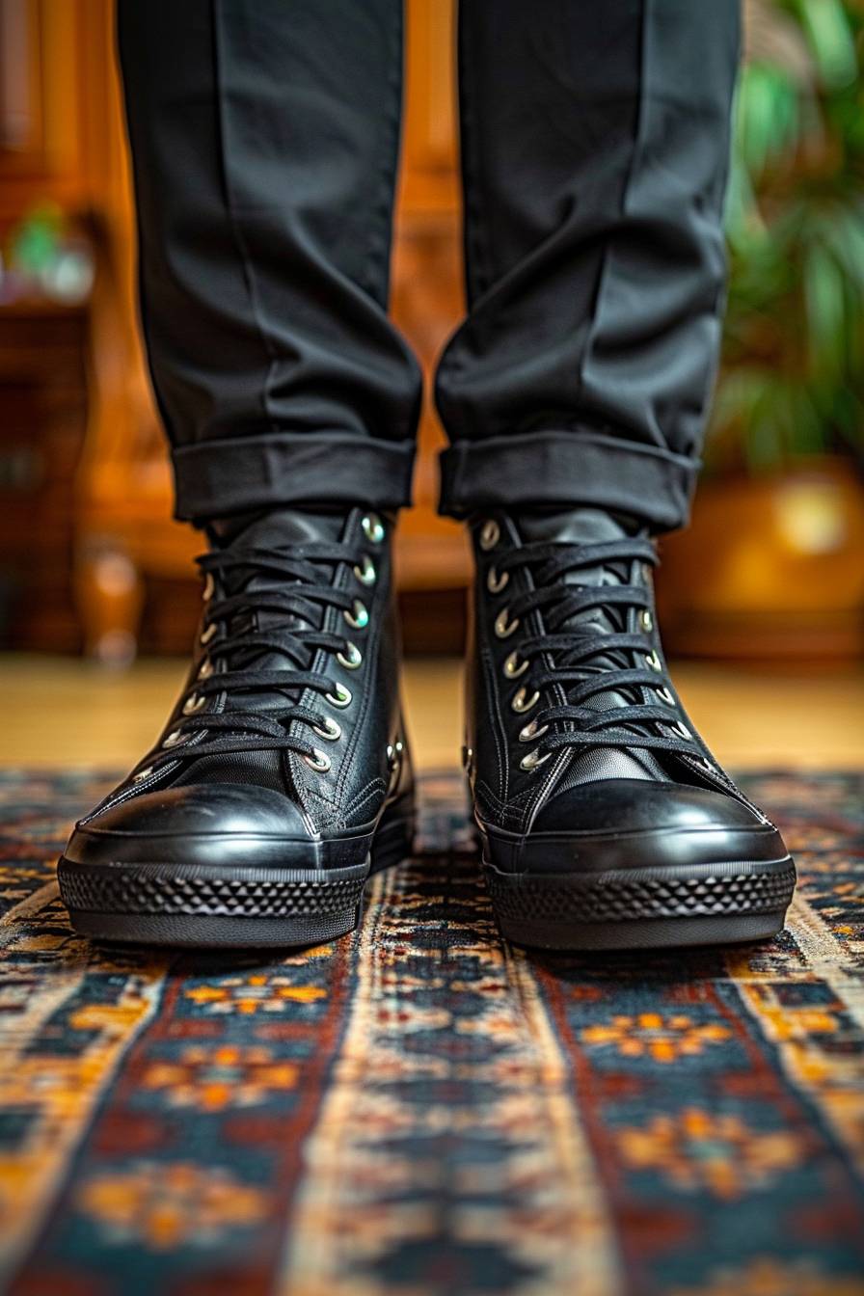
The scene depth at the black high-top sneaker @ (264,753) is seventy-one centimetres.
The Euclidean distance from the cuffed trouser hem @ (566,475) to the black high-top sneaker @ (264,753) measures sixteen centimetres.
Between the surface at (729,1080) and the cuffed trouser hem @ (566,475), the one that comes first in depth is the surface at (729,1080).
The picture puts the surface at (608,626) at a depth of seventy-five centimetres.
The surface at (672,806) is at a depth of sixty-six centimetres.
The surface at (505,83) sits seventy-seven centimetres from the camera.
